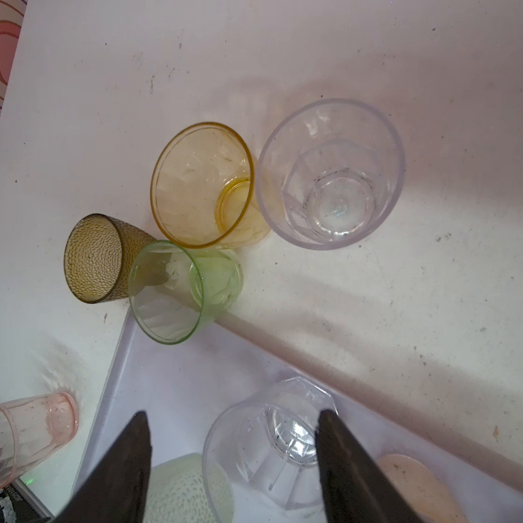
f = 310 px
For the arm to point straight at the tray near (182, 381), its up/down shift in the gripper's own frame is 160 millimeters down.
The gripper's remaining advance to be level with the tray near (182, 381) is 161 millimeters.
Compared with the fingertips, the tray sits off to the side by 50 millimeters to the left.
